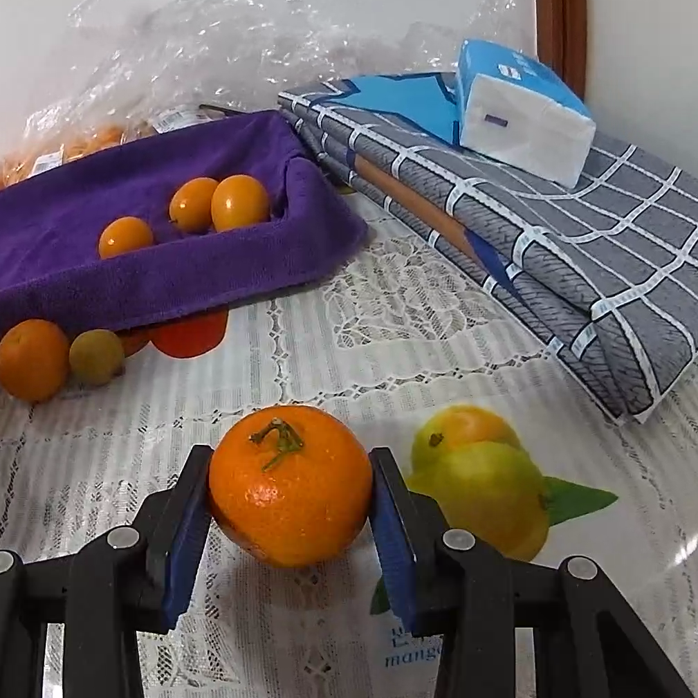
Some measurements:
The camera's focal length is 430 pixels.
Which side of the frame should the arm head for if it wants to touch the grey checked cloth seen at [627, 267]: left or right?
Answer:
right
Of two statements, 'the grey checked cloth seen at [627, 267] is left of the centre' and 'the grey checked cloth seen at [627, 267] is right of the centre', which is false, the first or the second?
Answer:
the first
